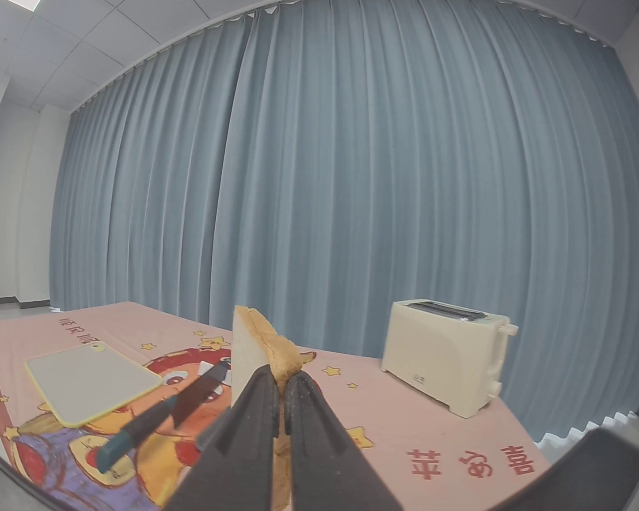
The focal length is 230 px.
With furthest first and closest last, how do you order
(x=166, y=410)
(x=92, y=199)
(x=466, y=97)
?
(x=92, y=199) > (x=466, y=97) > (x=166, y=410)

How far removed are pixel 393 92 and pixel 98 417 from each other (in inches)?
60.96

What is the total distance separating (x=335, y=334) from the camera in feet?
3.52

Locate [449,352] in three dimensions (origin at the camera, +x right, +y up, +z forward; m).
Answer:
(0.223, -0.162, 0.353)

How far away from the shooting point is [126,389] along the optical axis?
0.866 feet

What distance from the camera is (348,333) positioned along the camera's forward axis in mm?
1057

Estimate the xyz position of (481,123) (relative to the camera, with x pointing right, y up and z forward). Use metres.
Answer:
(0.809, 0.628, 0.919)

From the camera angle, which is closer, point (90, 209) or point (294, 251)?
point (294, 251)

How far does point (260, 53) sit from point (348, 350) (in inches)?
73.69

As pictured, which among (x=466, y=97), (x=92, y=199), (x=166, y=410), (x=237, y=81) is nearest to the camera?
(x=166, y=410)

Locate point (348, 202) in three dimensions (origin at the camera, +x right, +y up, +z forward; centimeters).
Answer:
(13.8, 24.8, 106.3)

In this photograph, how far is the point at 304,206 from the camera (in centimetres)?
110.3

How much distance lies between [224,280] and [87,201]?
1.95 m

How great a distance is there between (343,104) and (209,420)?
4.387 ft

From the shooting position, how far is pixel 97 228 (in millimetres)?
1497

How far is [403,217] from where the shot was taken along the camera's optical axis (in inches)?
40.37

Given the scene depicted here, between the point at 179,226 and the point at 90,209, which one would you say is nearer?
the point at 179,226

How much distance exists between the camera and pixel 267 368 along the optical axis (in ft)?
0.28

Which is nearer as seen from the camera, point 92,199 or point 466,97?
point 466,97

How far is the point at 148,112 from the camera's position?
137.1 centimetres

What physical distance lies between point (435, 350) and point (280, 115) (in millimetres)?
1291

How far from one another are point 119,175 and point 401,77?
219.7cm

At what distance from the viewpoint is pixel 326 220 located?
3.522 feet
